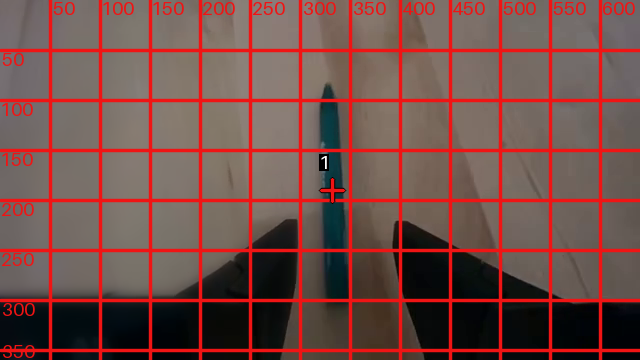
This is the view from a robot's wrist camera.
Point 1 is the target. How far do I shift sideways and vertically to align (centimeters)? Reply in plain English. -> Before approaching point 1, the arm must first move 0.6cm left and 0.9cm up.
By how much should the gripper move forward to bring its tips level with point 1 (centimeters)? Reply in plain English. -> The forward offset of point 1 from the gripper's fingertips along the approach axis is 2.4cm.
